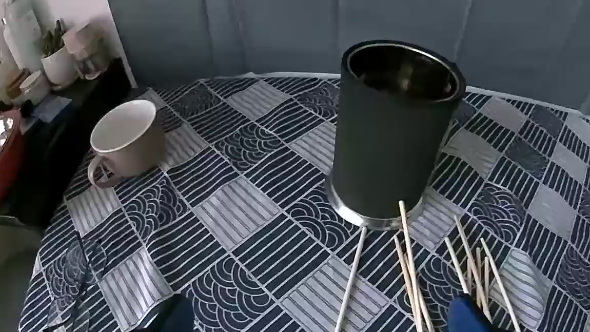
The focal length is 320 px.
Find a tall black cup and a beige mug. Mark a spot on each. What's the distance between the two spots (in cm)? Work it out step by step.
Tall black cup: at (390, 76), depth: about 29.1 cm
Beige mug: at (121, 151), depth: about 31.6 cm
Gap across the image: about 31.0 cm
Depth gap = 31.6 - 29.1 = 2.5 cm
Distance = sqrt(gap across the image^2 + depth gap^2) = sqrt(31.0^2 + 2.5^2) = 31.1 cm
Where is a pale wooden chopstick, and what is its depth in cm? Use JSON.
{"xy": [350, 285], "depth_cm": 29.7}
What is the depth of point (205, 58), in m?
0.47
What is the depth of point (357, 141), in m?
0.27
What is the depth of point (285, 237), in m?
0.33
